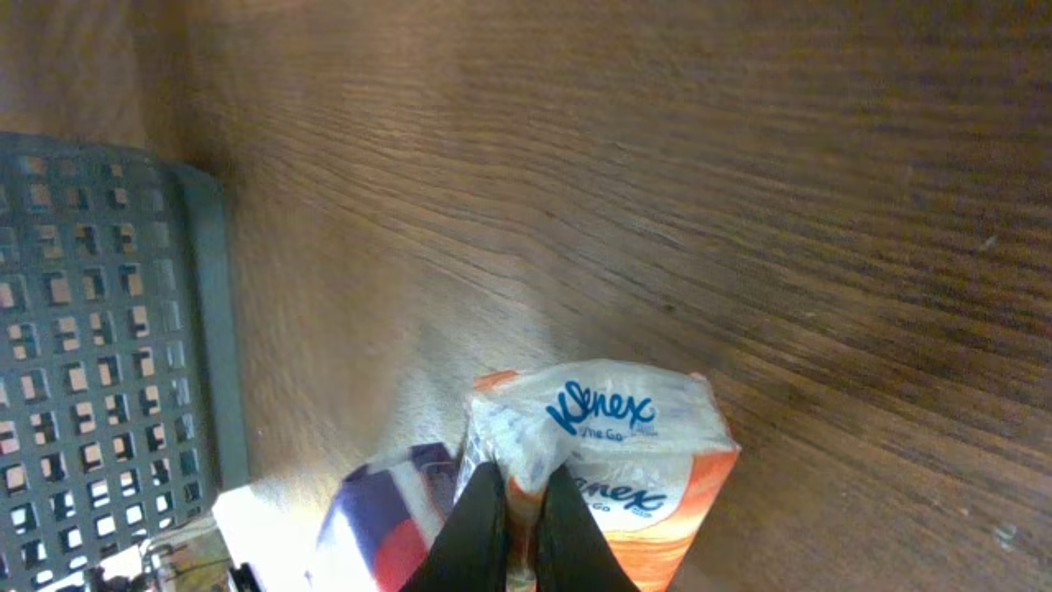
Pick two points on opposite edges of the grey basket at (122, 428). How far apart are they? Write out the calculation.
True span ≈ 34.7 cm
Opposite edges: (124, 148), (124, 546)
Apparent span = 546 − 148 = 398 px
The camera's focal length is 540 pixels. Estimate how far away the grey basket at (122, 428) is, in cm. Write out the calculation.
Depth = focal length × true span ÷ apparent span = 540 × 34.7 ÷ 398 = 47.1 cm
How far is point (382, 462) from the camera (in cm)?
20.4
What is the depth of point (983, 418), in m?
0.092
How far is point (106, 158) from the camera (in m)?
0.420
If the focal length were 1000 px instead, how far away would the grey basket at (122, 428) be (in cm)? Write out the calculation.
Depth = focal length × true span ÷ apparent span = 1000 × 34.7 ÷ 398 = 87.2 cm
